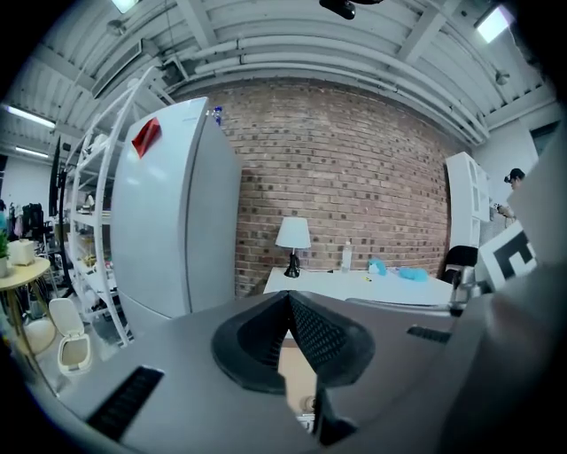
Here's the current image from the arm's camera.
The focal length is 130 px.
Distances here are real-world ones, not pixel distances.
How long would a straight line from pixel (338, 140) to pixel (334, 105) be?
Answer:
I get 39.2 cm.
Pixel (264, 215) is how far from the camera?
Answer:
About 93.5 cm.
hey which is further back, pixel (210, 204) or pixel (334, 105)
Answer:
Pixel (334, 105).
